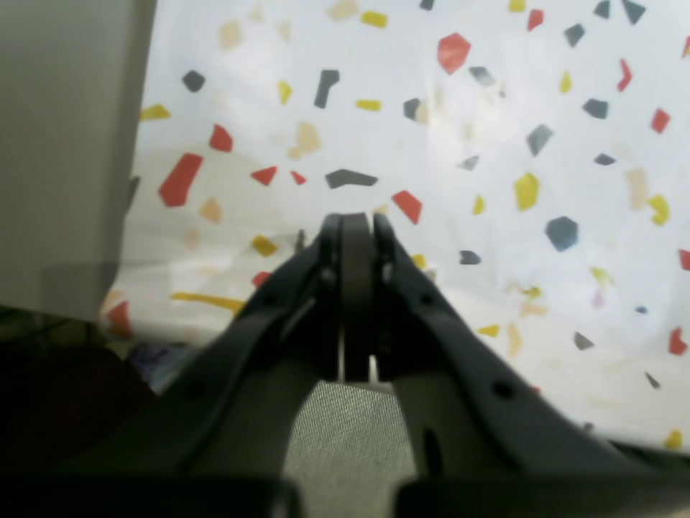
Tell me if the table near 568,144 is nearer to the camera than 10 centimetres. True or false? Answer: False.
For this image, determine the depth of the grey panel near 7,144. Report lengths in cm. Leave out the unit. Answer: 14.8
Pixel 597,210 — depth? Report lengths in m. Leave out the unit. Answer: 0.158
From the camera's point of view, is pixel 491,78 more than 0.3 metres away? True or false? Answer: False.
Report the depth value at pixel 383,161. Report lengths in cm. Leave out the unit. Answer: 15.3
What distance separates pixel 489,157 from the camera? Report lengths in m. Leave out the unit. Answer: 0.154
